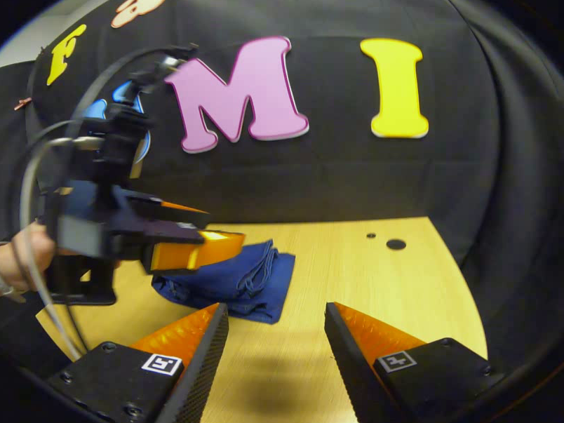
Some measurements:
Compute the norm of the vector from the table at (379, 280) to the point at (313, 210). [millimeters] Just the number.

299

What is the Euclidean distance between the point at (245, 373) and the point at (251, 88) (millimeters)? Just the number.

637

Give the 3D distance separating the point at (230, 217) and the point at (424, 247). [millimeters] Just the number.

563

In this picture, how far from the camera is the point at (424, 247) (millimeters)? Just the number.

451

